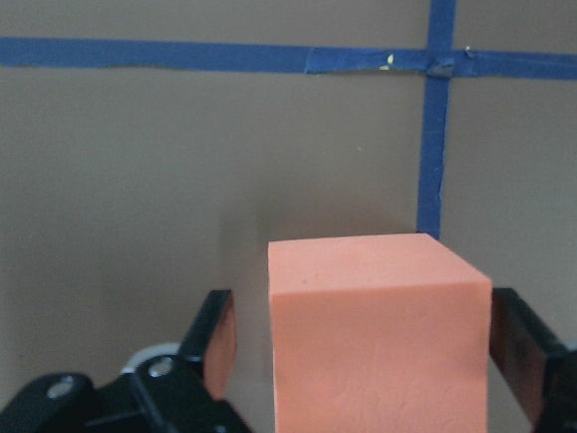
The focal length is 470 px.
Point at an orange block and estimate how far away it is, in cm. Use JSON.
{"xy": [380, 317], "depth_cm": 12.5}
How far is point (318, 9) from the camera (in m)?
0.170
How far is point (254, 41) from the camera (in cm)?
17.0
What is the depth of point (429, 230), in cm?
18.6
